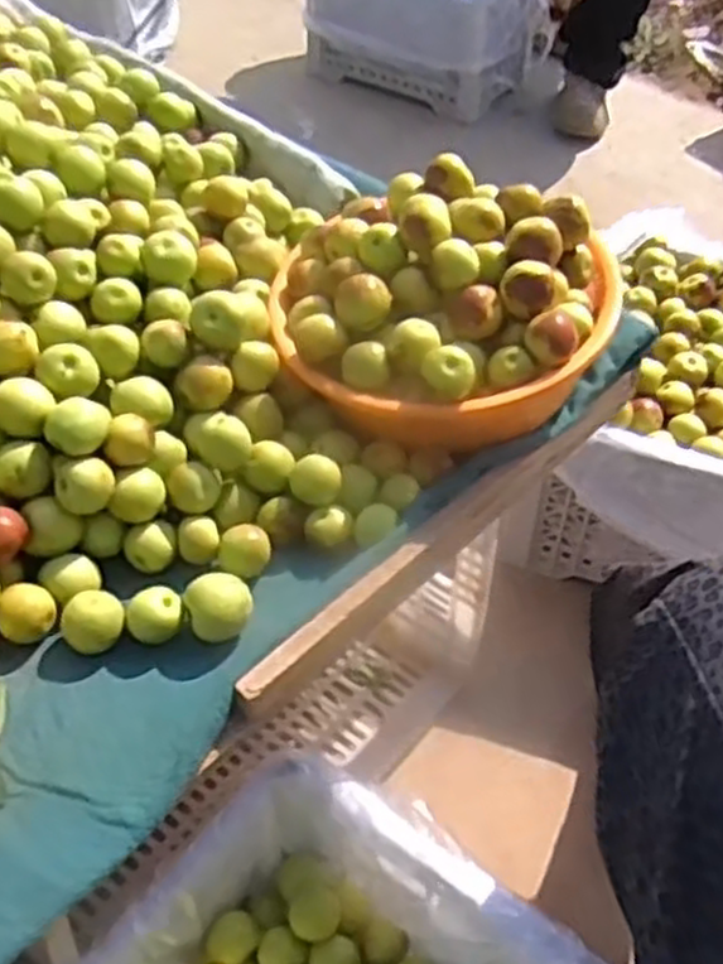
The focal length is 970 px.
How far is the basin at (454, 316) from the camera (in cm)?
73.2
